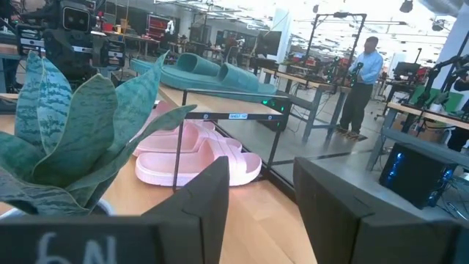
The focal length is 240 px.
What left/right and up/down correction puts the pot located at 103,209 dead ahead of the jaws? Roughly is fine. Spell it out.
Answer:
Left fourteen centimetres, down ten centimetres.
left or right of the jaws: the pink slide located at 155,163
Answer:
Left.
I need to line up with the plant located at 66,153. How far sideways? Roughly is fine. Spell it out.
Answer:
Left twelve centimetres.
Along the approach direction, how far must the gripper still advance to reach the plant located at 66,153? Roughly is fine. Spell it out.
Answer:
Four centimetres.
